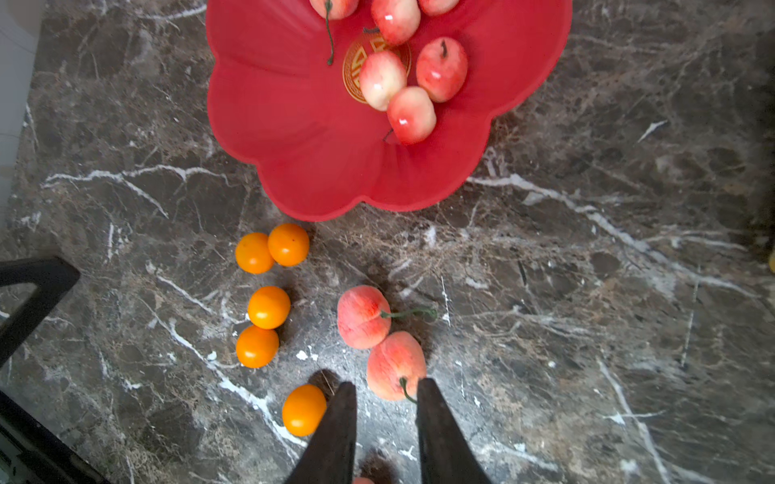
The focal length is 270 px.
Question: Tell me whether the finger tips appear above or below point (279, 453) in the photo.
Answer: above

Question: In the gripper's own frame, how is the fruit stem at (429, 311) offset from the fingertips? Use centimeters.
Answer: 3.2 right, 5.0 down, 10.1 forward

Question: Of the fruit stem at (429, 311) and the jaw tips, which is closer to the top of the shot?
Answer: the fruit stem at (429, 311)

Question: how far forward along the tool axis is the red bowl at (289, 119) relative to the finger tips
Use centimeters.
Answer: 19.0

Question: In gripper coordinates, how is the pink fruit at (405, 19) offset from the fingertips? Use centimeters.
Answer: 1.1 right, 13.2 up, 17.0 forward

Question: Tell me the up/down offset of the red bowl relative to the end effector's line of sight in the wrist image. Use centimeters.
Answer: 7.0 up

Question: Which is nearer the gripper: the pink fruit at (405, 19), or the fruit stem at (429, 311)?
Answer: fruit stem

